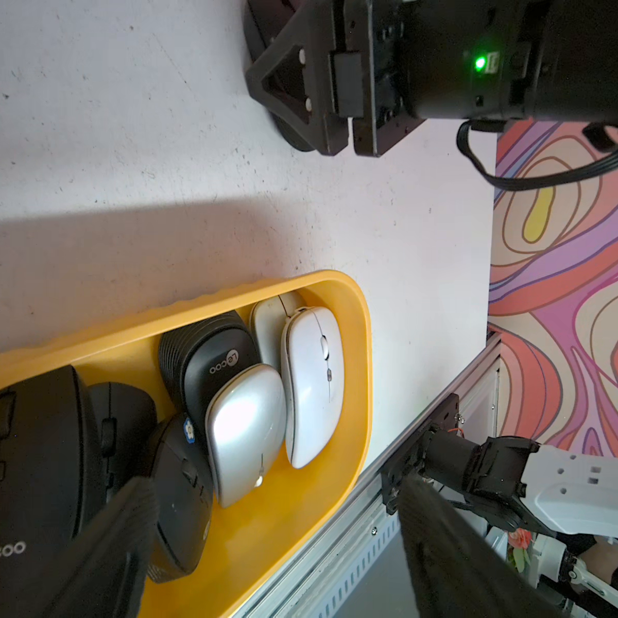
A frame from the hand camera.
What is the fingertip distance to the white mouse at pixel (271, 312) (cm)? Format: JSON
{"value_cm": 15.2}
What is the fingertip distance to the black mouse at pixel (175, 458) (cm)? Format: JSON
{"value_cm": 9.5}
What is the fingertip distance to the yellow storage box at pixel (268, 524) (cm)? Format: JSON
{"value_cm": 16.1}
